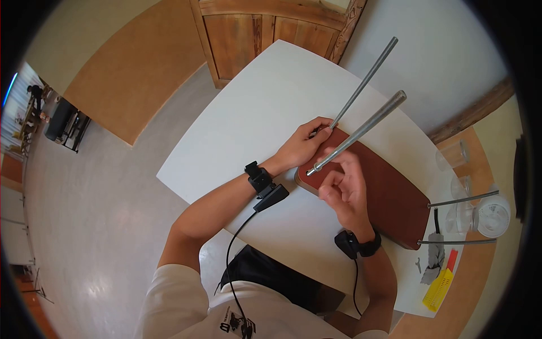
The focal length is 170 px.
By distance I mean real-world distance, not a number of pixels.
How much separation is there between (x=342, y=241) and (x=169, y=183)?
0.394m

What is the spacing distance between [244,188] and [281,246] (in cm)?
14.6

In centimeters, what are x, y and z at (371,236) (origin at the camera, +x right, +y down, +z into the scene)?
(19.5, 10.4, 25.3)

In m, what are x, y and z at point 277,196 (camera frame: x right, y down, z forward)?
(0.029, 0.034, 0.327)

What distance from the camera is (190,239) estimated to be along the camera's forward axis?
0.274 m

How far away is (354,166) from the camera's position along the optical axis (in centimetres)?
23.3

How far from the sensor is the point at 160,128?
1238 mm

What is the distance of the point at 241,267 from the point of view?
0.501 m

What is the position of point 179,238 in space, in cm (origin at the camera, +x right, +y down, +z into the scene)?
(-14.0, 10.3, 26.0)

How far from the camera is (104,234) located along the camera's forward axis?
38.63 inches

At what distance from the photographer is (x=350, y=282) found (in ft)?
1.113

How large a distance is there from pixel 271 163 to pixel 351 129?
250mm

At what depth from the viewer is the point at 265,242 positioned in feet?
1.111

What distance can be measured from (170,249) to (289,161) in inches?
10.07

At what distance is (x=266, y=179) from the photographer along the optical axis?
0.992 ft

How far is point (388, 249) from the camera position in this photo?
340mm

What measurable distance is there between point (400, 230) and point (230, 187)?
395 mm

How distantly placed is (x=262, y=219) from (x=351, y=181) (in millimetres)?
184
